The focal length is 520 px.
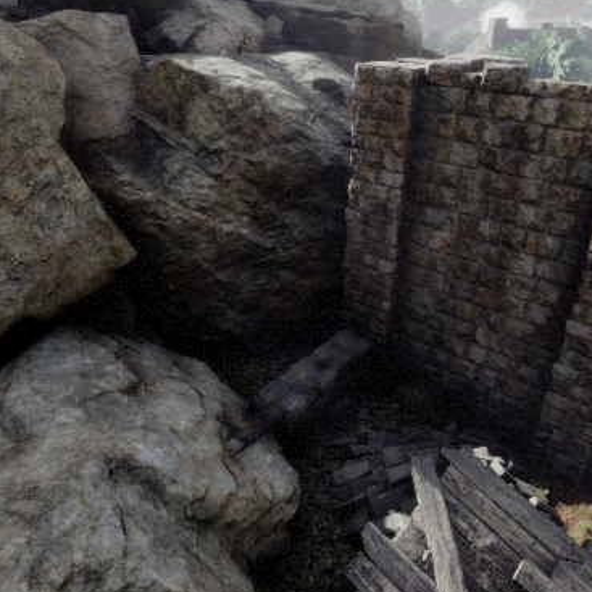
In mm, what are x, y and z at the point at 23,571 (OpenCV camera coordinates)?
(-3089, 3147, 6500)

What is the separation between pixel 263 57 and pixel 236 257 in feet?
20.5

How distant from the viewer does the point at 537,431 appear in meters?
10.4

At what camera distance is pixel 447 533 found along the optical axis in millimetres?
7594

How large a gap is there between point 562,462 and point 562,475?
28 centimetres

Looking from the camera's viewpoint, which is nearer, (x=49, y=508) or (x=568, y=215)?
(x=49, y=508)

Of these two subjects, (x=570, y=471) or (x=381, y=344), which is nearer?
(x=570, y=471)

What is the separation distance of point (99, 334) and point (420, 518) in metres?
7.62

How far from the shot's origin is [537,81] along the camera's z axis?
8.27 metres

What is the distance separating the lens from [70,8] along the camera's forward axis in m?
13.2

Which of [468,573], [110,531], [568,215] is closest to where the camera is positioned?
[110,531]

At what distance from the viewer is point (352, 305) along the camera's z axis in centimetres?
1247

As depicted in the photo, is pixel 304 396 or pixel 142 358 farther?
pixel 142 358

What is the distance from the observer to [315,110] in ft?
47.4

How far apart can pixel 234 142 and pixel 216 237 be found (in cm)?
232

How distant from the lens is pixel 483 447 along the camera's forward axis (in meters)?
9.91

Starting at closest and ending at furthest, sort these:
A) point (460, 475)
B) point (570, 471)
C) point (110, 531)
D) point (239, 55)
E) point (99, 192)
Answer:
1. point (110, 531)
2. point (460, 475)
3. point (570, 471)
4. point (99, 192)
5. point (239, 55)

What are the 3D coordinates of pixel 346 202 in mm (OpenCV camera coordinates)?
(1311, -2397, 12883)

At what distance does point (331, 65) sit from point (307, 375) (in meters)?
11.4

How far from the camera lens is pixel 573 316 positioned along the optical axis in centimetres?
900

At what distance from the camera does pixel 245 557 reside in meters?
7.94

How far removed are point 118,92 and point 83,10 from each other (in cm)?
286

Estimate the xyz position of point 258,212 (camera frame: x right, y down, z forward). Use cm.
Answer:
(-84, -205, 1244)
